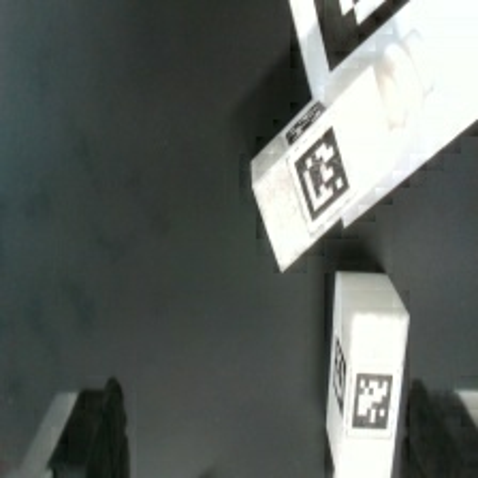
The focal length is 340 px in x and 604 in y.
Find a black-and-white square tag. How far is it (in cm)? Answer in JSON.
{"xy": [321, 176], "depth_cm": 16.3}
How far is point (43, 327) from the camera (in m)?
0.213
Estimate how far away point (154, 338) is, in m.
0.214
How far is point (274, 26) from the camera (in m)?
0.179
